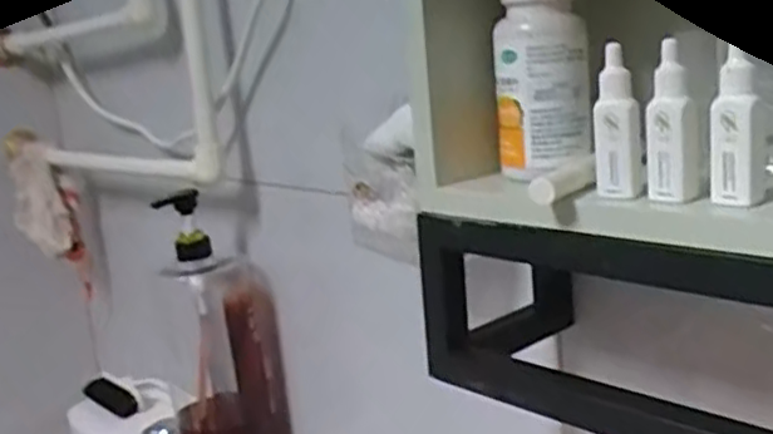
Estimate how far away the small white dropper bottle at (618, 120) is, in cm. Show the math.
Opposite edges: (612, 41), (621, 198)
Real size ≈ 7.1 cm
Apparent size = sqrt((621 - 612)^2 + (198 - 41)^2) = 157 px
Focal length ≈ 800 px
Distance = focal length * real size / apparent size = 800 * 7.1 / 157 = 36.2 cm
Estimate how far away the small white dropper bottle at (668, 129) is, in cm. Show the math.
Opposite edges: (669, 37), (674, 203)
Real size ≈ 7.2 cm
Apparent size = sqrt((674 - 669)^2 + (203 - 37)^2) = 166 px
Distance = focal length * real size / apparent size = 800 * 7.2 / 166 = 34.7 cm
